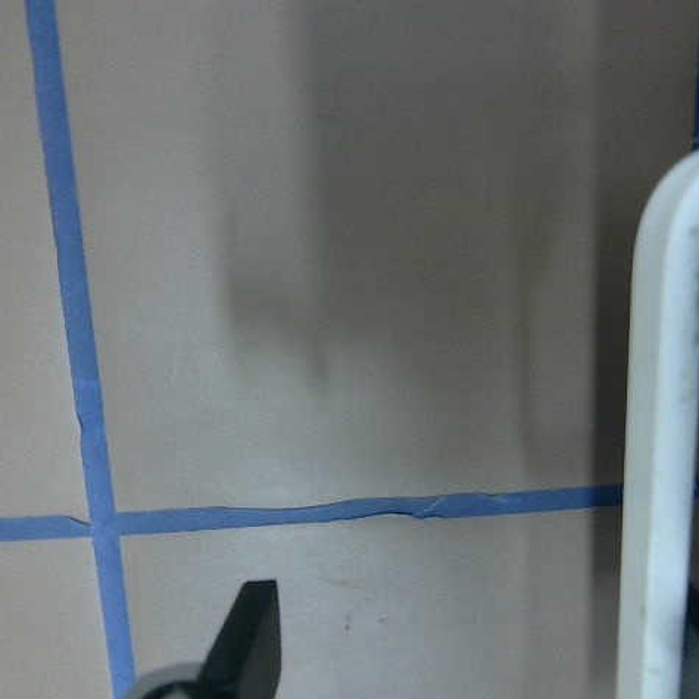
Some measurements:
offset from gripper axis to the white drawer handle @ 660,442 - right 41 millimeters, then up 41 millimeters
